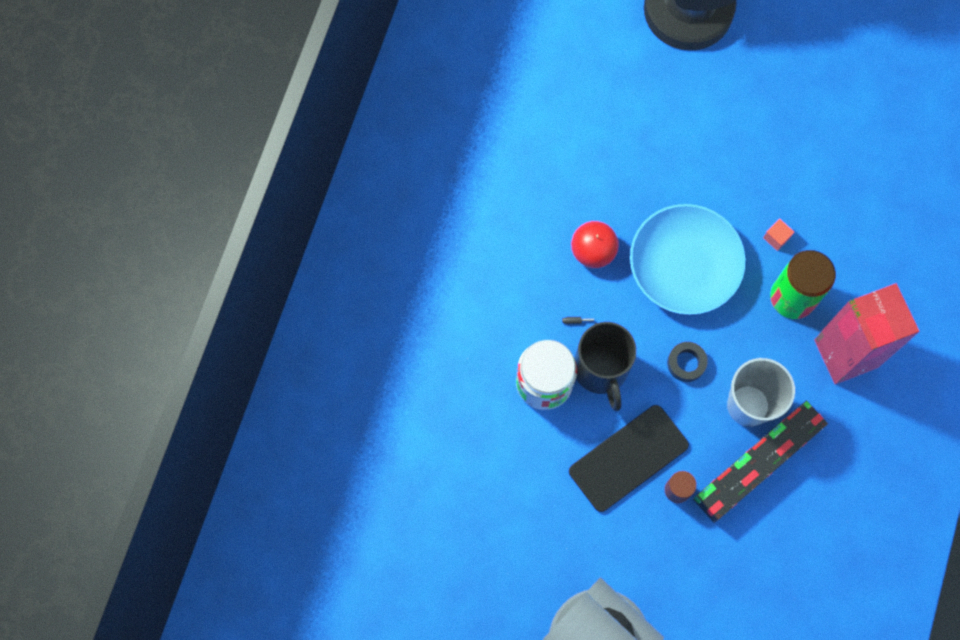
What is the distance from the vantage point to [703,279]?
2148mm

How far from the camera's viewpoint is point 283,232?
197.7 centimetres

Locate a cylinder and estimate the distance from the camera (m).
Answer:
(680,487), 2.020 m

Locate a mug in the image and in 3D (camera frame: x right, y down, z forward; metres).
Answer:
(605,360), at (0.175, 0.057, 2.115)

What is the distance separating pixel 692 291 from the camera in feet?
7.031

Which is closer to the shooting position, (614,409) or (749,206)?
(614,409)

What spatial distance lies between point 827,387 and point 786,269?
0.632 ft

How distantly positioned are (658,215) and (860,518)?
19.75 inches

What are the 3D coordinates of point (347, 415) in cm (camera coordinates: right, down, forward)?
(-18.3, 13.2, 209.4)

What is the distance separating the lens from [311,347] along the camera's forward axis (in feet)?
6.951

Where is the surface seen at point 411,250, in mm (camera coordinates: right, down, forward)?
(-97, -99, 2158)

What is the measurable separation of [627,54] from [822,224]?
1.247 feet

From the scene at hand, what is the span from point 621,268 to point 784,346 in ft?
0.831

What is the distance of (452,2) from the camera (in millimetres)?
2260

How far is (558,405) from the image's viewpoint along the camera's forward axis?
2.089 meters

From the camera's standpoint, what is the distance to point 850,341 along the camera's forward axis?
6.524 ft

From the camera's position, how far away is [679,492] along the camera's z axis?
79.44 inches

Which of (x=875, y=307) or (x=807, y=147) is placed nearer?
(x=875, y=307)
